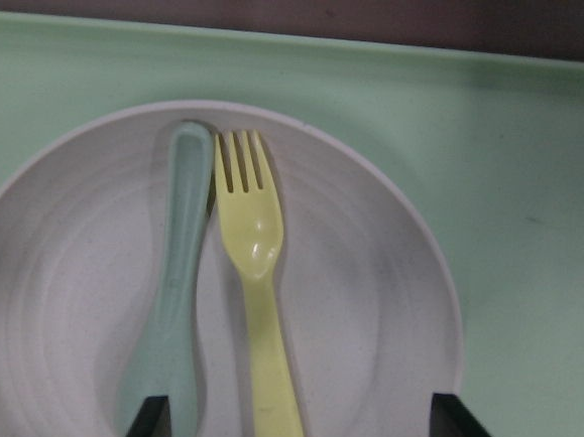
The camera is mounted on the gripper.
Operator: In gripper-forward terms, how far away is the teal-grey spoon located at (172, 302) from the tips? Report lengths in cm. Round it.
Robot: 4 cm
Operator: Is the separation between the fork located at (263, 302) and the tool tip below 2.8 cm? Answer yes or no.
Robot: no
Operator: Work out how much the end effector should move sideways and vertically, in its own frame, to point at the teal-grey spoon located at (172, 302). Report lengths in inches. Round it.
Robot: left: 2 in, then up: 1 in
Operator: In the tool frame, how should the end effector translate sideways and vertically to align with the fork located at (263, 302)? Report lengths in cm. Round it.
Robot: left: 1 cm, then up: 3 cm
